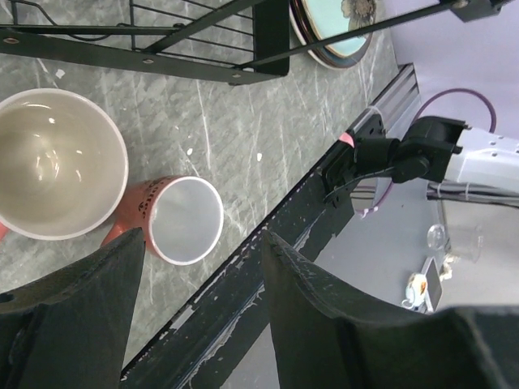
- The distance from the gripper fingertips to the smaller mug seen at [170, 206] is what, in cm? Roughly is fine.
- About 19 cm
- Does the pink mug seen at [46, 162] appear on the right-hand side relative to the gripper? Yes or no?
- No
